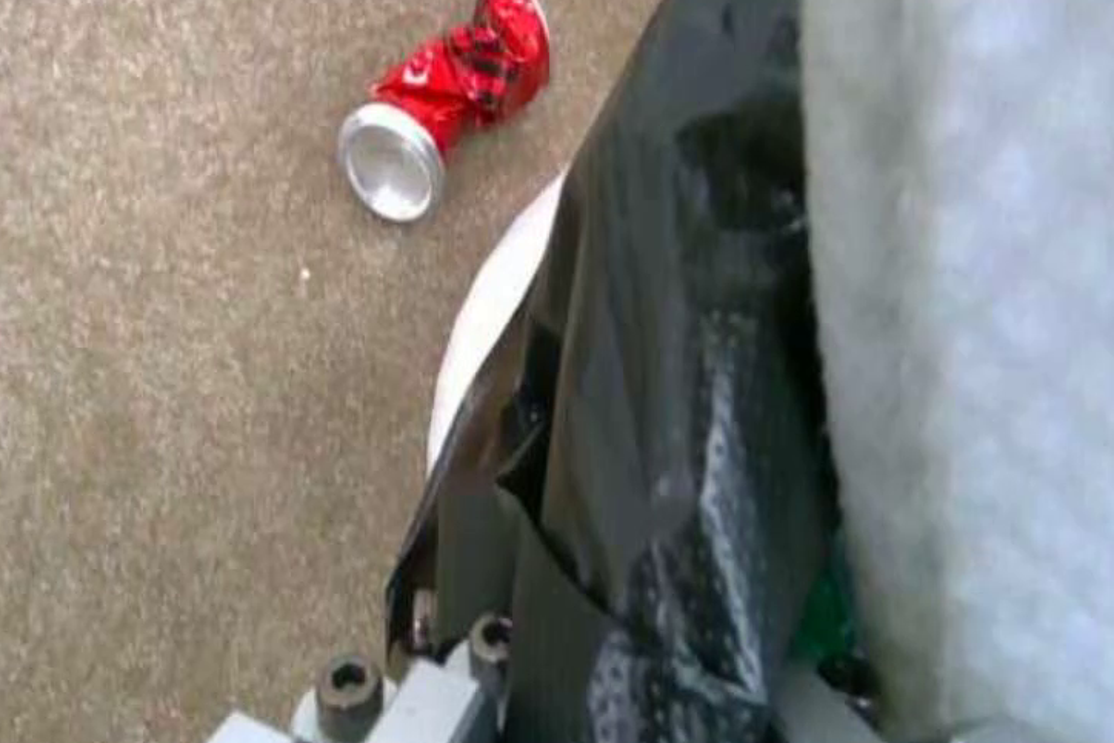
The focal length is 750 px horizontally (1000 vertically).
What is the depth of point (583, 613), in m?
0.075
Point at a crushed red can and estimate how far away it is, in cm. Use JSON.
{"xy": [445, 99], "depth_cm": 38.3}
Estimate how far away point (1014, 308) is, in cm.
6.5
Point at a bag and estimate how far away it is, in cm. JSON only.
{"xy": [659, 520], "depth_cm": 7.2}
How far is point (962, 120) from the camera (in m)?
0.060
